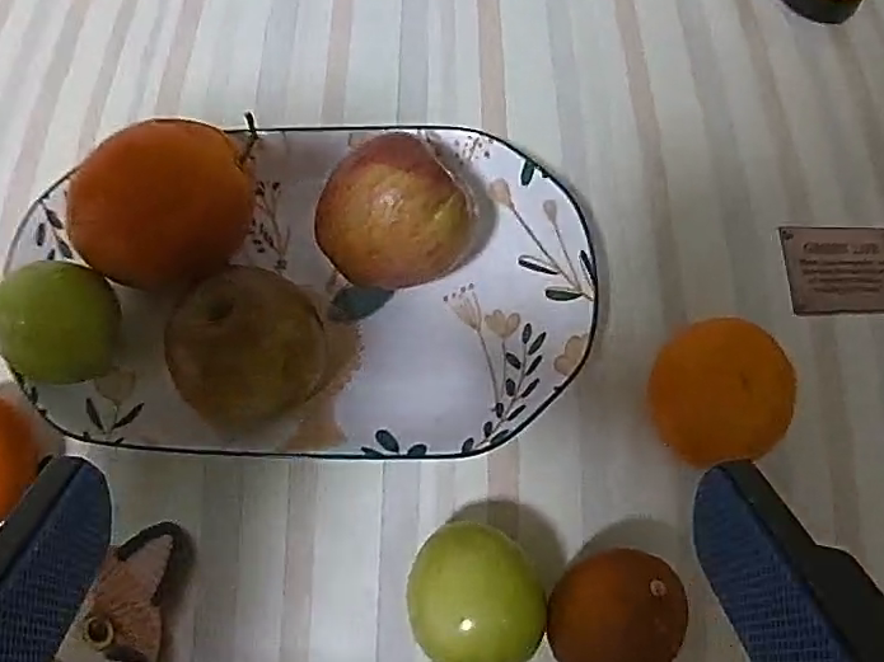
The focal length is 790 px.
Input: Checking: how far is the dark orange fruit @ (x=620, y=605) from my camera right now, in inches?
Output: Roughly 10.0 in
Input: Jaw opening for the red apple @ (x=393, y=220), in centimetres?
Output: Roughly 6.1 cm
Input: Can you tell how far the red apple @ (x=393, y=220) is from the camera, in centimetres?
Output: Roughly 31.2 cm
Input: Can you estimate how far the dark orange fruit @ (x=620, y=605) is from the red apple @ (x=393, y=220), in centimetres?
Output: Roughly 17.1 cm
